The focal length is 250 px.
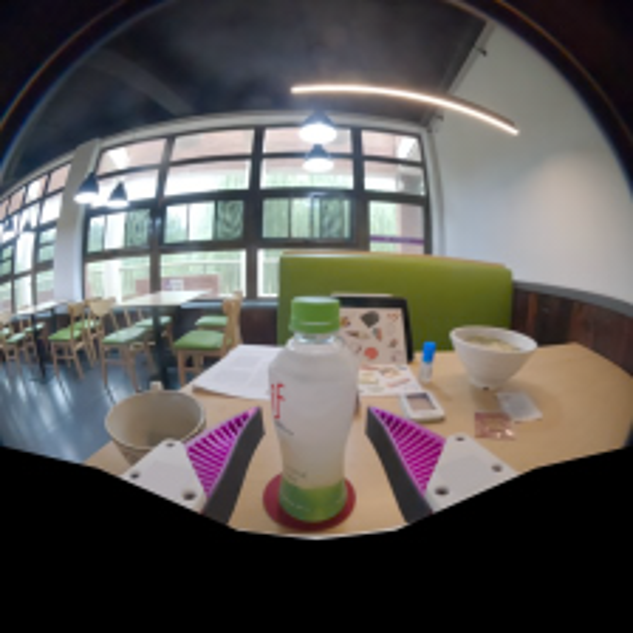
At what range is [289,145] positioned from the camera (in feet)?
8.756

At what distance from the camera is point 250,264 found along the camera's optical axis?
300.3 centimetres

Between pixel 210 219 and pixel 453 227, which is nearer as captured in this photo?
pixel 453 227

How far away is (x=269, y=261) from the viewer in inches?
119.32

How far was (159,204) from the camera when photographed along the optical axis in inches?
100.38

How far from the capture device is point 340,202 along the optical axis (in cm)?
286.3

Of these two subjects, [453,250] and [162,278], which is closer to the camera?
[453,250]

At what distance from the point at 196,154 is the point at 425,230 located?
3.256m

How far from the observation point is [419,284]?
1107 mm

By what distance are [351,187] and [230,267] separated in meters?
1.849

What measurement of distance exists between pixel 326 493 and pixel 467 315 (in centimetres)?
122.6

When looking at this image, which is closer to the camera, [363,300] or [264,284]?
[363,300]

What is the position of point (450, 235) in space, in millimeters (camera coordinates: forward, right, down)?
(2452, 1546, -919)

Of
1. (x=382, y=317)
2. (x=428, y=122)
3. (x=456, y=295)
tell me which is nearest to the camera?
(x=382, y=317)

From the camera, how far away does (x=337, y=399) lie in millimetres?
135

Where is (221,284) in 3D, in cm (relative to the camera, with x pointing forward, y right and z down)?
(303.9, -123.3, -41.1)

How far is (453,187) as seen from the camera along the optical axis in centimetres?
220.0

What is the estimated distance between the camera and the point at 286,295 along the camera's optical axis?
3.967 feet

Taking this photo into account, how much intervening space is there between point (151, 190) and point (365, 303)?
3449 mm

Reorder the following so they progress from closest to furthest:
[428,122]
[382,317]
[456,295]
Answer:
[382,317] → [456,295] → [428,122]

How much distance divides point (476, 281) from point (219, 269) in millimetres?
2856

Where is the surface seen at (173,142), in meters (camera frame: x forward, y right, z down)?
(2.351, -2.013, -2.434)

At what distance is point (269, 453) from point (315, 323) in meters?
0.209
